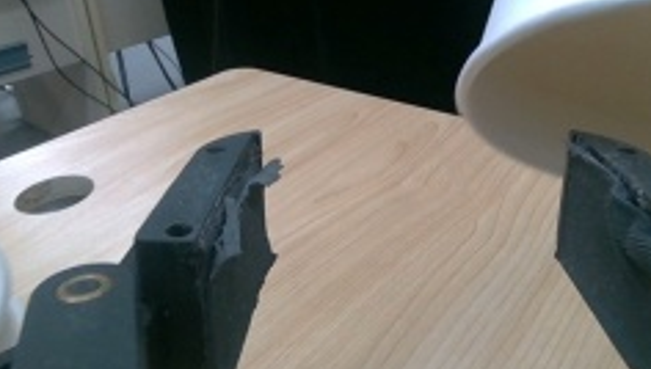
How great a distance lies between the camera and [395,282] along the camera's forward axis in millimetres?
307

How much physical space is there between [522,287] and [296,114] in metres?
0.261

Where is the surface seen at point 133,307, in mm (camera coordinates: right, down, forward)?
(-21, 13, 67)

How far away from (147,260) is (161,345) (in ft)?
0.038

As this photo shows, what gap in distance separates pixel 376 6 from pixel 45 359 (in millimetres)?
1306

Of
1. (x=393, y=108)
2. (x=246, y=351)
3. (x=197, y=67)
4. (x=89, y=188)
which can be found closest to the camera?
(x=246, y=351)

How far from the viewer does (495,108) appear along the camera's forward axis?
0.133 m

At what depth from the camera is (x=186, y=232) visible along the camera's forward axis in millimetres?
76

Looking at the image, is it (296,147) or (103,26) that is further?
(103,26)

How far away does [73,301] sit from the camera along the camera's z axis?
0.069 m

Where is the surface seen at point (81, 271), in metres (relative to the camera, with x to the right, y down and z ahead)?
(-0.029, 0.010, 0.074)

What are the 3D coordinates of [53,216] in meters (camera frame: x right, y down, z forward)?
(-0.171, 0.019, 0.387)

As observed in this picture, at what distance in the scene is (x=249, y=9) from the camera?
1416 mm

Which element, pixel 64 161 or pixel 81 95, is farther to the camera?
pixel 81 95

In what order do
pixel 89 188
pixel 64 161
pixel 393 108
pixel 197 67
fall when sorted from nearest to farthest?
pixel 89 188
pixel 64 161
pixel 393 108
pixel 197 67

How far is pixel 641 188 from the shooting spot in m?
0.080

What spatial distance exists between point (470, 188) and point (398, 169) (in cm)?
5.2

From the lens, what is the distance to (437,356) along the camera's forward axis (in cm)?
26.5

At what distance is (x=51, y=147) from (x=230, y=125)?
0.139m

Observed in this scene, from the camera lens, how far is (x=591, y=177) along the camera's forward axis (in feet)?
0.302

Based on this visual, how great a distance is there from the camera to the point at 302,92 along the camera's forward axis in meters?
0.540

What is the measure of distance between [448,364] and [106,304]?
217 millimetres

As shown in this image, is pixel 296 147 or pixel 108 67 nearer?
pixel 296 147
